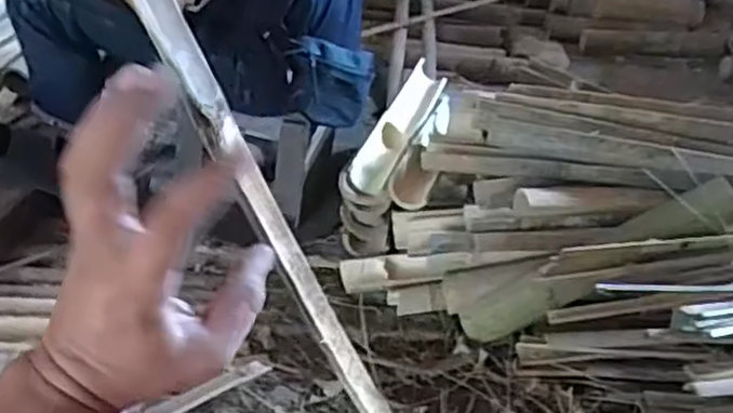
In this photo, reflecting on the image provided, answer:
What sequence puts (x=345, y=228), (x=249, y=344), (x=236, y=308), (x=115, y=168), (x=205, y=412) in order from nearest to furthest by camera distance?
(x=115, y=168), (x=236, y=308), (x=205, y=412), (x=249, y=344), (x=345, y=228)

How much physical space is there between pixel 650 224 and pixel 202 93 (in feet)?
3.372

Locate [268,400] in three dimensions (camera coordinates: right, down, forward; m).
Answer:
(-0.152, 0.302, 1.185)

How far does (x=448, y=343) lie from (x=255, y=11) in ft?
2.198

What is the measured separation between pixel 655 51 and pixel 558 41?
347 millimetres

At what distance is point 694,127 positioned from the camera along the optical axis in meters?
1.345

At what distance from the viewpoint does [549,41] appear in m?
2.830

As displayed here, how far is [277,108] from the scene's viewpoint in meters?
1.415

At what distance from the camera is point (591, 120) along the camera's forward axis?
1.346 meters

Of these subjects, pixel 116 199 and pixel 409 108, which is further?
pixel 409 108

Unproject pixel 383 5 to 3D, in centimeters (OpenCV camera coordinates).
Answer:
(6.4, -76.0, 288.9)

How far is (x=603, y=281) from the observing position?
1256 millimetres

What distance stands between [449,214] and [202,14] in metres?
0.567

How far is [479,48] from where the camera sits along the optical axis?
8.094 feet

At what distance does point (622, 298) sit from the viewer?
1277 mm

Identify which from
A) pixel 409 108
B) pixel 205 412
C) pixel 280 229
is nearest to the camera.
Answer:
pixel 280 229

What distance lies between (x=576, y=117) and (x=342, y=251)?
0.528 m

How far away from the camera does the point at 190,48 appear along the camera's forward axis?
0.416 metres

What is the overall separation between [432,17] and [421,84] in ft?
2.477

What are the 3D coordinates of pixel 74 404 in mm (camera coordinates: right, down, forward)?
(-141, 96, 369)

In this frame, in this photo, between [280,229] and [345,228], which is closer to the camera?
[280,229]

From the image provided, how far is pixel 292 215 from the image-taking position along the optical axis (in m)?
1.549
